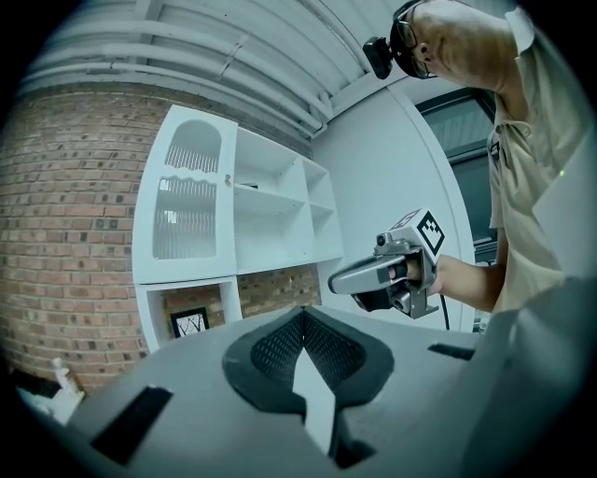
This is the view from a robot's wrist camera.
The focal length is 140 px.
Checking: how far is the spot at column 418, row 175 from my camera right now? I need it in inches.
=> About 32.2 in.
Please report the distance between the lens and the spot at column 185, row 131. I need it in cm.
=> About 35.6 cm.
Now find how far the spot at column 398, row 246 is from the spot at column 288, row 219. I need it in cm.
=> About 71.1 cm.
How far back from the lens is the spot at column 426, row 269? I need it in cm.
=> About 15.0 cm.
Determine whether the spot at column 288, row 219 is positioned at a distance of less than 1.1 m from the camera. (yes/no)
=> Yes.
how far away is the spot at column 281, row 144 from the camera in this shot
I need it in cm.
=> About 120.7 cm.
